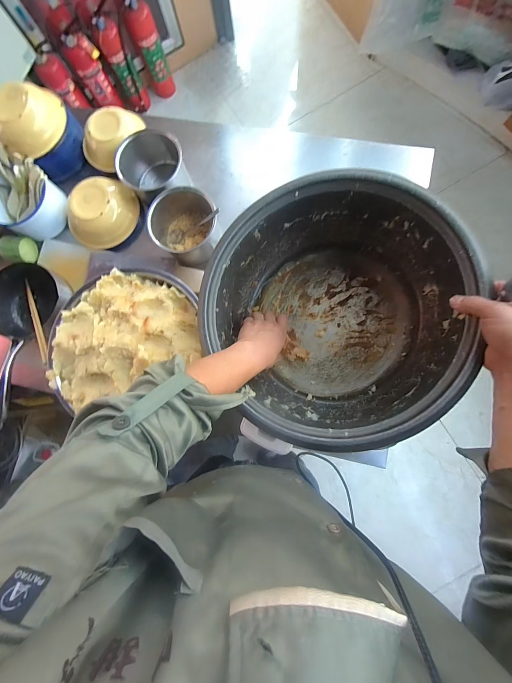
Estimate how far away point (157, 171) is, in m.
0.64
